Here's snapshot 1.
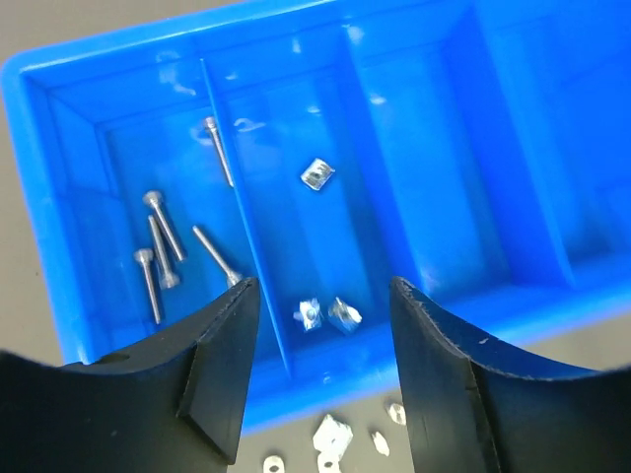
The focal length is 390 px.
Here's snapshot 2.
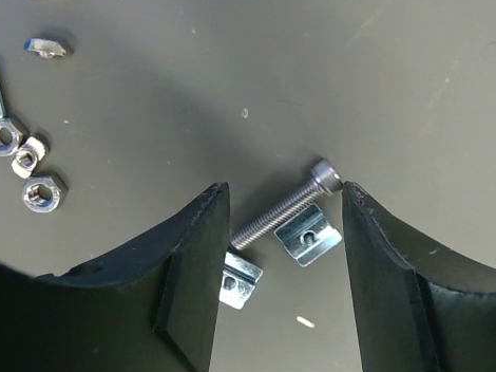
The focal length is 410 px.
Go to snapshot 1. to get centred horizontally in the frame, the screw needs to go right.
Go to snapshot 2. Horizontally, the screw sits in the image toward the right.
